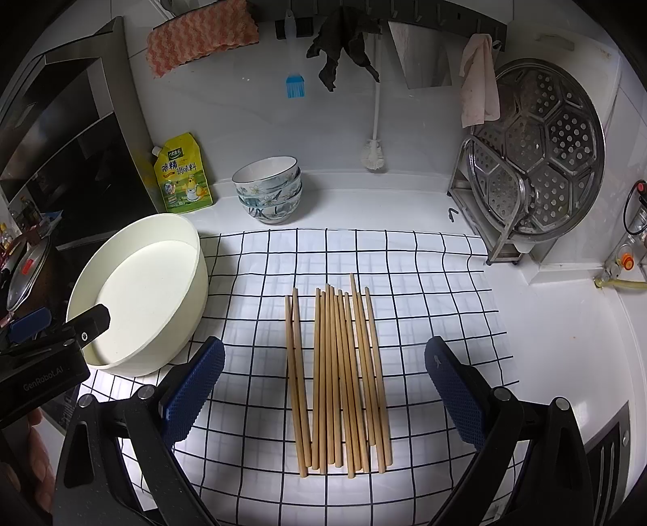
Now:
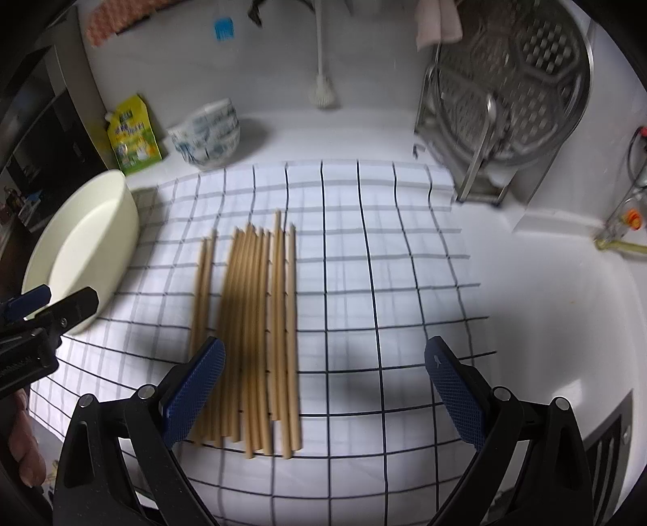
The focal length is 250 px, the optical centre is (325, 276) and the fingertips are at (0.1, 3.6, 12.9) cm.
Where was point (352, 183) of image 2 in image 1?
[410, 252]
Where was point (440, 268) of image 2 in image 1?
[479, 322]
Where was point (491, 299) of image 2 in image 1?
[515, 342]
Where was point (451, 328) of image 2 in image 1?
[488, 366]
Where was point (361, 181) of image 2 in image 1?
[418, 250]
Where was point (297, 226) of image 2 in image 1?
[369, 289]
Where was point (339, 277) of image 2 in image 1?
[409, 333]
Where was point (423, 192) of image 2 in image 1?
[463, 258]
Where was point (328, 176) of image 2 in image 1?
[391, 245]
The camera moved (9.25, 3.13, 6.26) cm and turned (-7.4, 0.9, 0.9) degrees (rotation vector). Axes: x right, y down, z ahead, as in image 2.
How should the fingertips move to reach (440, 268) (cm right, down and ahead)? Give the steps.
Match in image 1: (479, 322)
Lens distortion: too large to triangulate
Estimated depth ≈ 25.4 cm
Right of the camera ≈ 12.8 cm
Down from the camera ≈ -0.9 cm
From the fingertips = (right, down, depth) − fingertips = (12.8, -0.9, 25.4) − (0.1, 3.6, 12.9) = (12.7, -4.5, 12.5) cm
Between the fingers? no
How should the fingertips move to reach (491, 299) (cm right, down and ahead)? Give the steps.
Match in image 1: (515, 342)
Lens distortion: too large to triangulate
Estimated depth ≈ 23.3 cm
Right of the camera ≈ 18.7 cm
Down from the camera ≈ 2.6 cm
From the fingertips = (right, down, depth) − fingertips = (18.7, 2.6, 23.3) − (0.1, 3.6, 12.9) = (18.6, -1.0, 10.4) cm
Between the fingers? no
